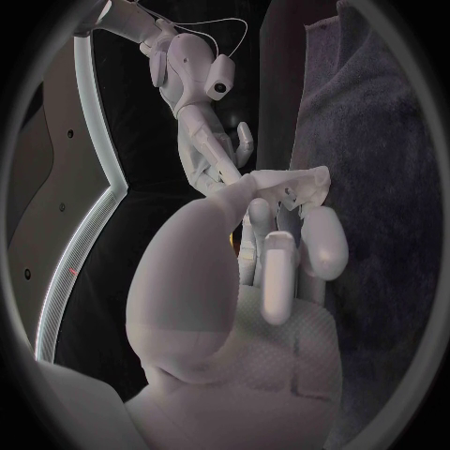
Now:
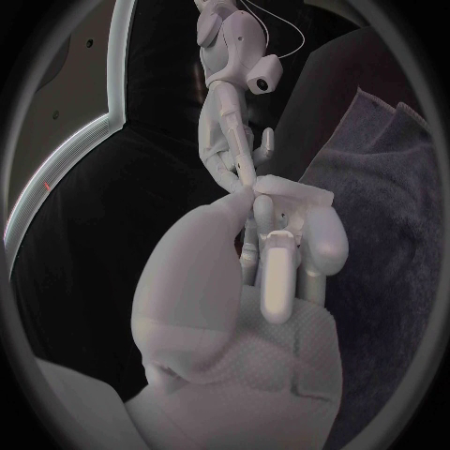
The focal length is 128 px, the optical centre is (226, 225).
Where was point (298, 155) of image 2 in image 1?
[285, 125]
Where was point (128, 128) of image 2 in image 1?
[132, 191]
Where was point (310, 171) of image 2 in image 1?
[299, 131]
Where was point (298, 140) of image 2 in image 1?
[280, 112]
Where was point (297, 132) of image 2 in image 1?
[277, 107]
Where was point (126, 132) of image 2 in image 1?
[131, 195]
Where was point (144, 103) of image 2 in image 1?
[139, 162]
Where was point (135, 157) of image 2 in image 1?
[147, 213]
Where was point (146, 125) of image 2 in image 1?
[147, 180]
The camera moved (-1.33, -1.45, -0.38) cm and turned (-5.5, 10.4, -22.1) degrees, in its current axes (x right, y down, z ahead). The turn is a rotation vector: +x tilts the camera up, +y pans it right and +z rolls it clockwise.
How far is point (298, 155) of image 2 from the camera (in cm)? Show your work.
Same point in image 1: (285, 125)
Lens distortion: too large to triangulate
Depth by eye ≈ 21.6 cm
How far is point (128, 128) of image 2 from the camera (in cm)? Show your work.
Same point in image 1: (132, 191)
Lens distortion: too large to triangulate
Depth by eye ≈ 103.1 cm
